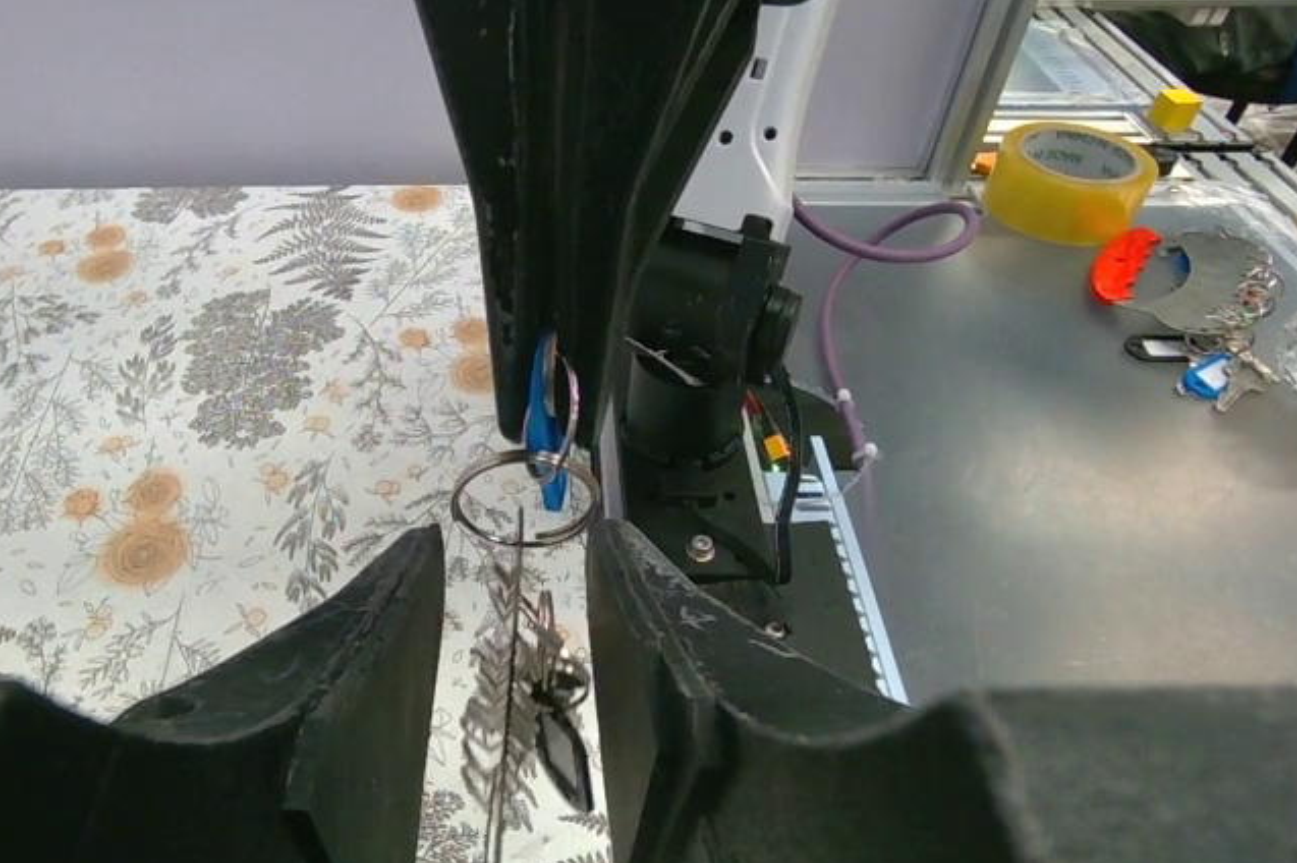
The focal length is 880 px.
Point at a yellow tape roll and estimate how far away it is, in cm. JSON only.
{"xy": [1074, 176], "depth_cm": 64.9}
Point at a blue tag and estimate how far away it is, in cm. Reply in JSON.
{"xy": [540, 430], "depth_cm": 12.7}
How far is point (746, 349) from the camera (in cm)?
39.2
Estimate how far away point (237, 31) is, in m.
0.652
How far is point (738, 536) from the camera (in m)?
0.445
